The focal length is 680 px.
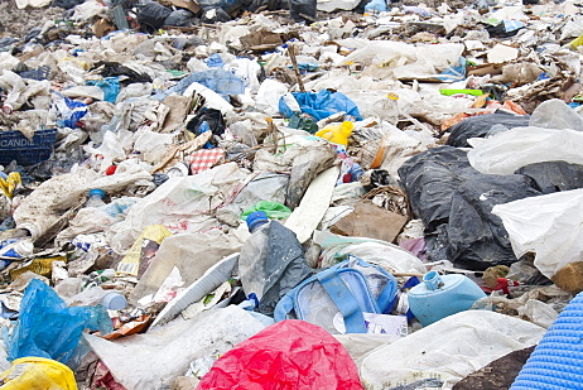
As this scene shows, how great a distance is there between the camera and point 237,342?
260cm

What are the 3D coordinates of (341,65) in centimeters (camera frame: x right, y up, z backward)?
(54, 135, -712)

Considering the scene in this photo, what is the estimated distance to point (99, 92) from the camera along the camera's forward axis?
22.1 ft

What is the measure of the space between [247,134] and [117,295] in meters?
2.04

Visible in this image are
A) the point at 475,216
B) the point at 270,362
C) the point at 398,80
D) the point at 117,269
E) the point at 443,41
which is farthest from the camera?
the point at 443,41

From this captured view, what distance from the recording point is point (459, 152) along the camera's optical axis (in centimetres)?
378

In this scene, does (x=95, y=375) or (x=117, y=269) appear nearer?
(x=95, y=375)

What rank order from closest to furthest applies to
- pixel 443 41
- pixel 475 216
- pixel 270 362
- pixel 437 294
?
pixel 270 362
pixel 437 294
pixel 475 216
pixel 443 41

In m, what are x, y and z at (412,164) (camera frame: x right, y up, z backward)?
(0.69, 0.17, -3.77)

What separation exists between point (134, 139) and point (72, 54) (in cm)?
364

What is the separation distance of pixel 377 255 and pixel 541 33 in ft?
19.2

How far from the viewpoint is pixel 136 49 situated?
841 centimetres

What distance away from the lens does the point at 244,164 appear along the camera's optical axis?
185 inches

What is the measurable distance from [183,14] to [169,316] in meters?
7.93

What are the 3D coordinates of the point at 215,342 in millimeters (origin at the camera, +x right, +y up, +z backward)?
(-282, -564, -2601)

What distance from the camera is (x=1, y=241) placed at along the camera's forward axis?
4315mm

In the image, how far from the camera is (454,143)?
13.7 ft

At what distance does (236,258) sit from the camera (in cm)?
327

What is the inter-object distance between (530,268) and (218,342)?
1.29 meters

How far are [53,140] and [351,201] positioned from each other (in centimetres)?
289

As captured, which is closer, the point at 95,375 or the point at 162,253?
the point at 95,375

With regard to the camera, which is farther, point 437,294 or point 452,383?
point 437,294

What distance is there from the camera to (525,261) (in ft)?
9.04
